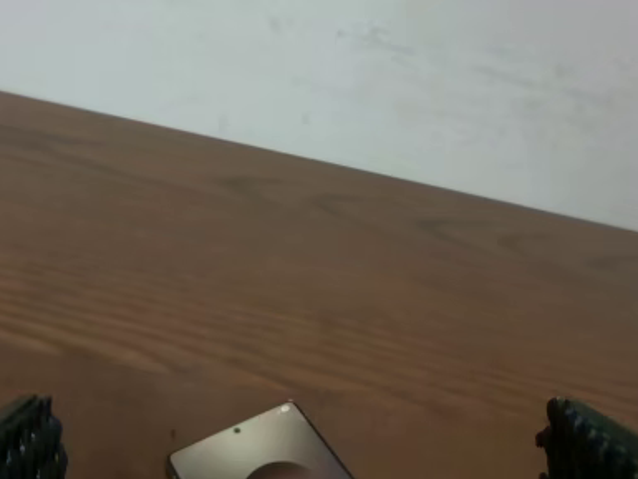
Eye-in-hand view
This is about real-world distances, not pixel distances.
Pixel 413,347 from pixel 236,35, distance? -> roughly 35.5 cm
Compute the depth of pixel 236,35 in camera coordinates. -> roughly 54.0 cm
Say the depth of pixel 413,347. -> roughly 38.4 cm
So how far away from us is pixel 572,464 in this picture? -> roughly 8.7 cm
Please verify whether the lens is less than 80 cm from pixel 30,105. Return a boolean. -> true
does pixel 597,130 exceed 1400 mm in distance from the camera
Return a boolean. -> false
